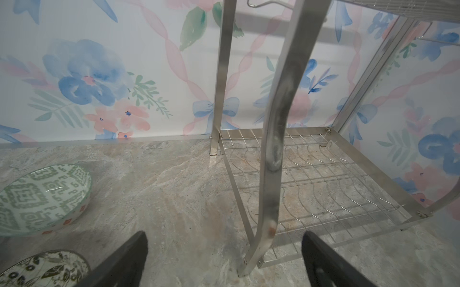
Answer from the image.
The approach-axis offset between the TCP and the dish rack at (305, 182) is 27.1 centimetres.
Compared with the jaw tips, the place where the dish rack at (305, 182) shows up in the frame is higher.
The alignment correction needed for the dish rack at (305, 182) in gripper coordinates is 20.9 centimetres to the right and 17.8 centimetres down.
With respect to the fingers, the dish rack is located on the right.
